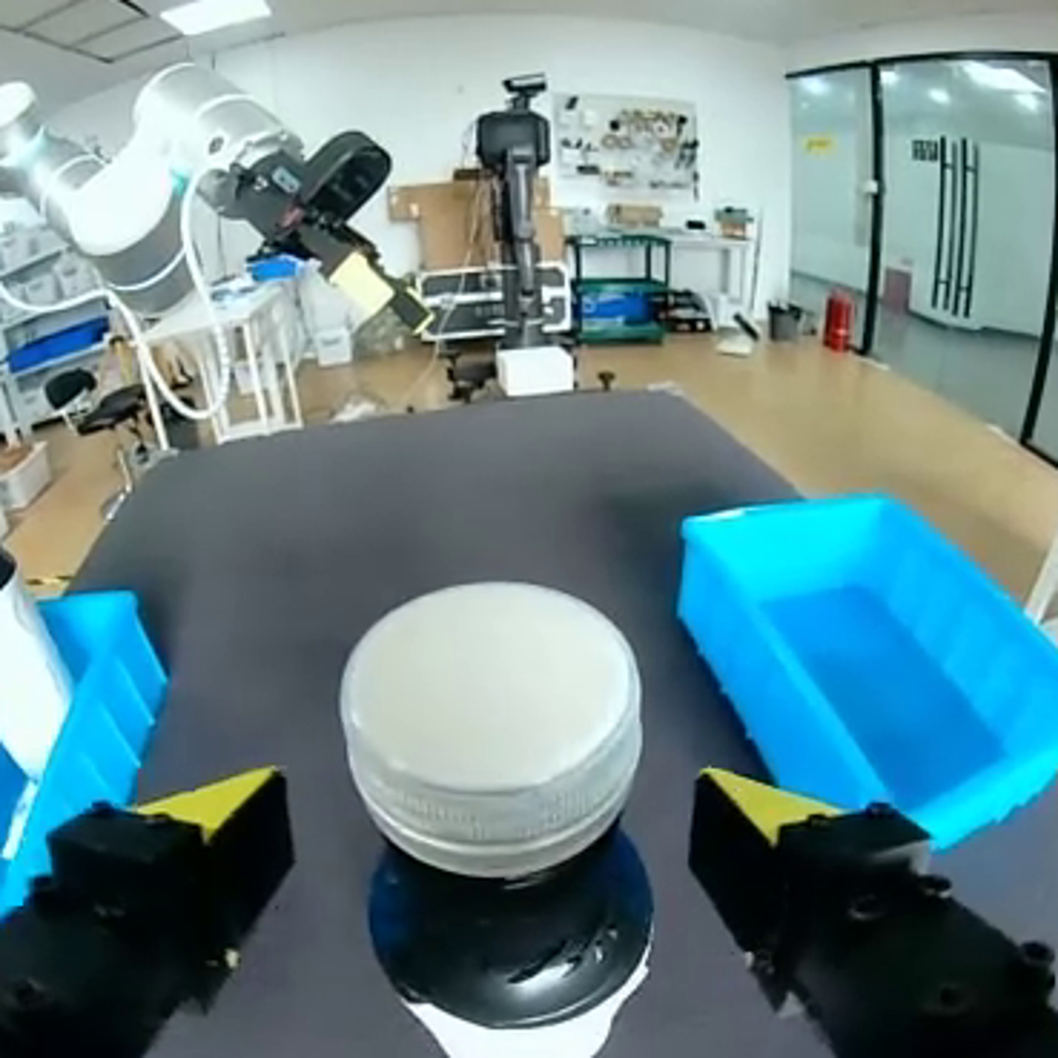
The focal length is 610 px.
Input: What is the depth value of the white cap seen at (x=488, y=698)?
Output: 7.8 cm
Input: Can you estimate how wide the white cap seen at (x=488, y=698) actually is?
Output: 3.8 cm
